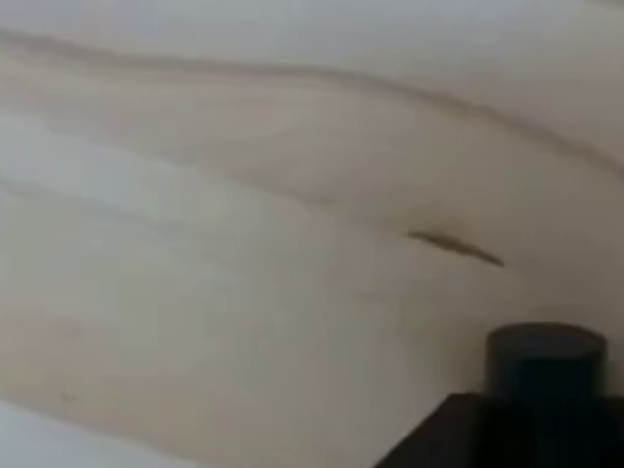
- Please determine how far apart the spot at pixel (x=262, y=226) and the point seen at (x=543, y=390) are.
- 1.7 in
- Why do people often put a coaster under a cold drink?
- A coaster catches the moisture from the glass so it doesn't leave a ring on the furniture.
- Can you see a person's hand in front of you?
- No, there's no hand in view.
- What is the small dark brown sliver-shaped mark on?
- On the pale beige surface
- How far from the camera would you say the point seen at (x=543, y=390) is?
- 3.5 in
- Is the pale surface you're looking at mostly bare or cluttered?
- Mostly bare
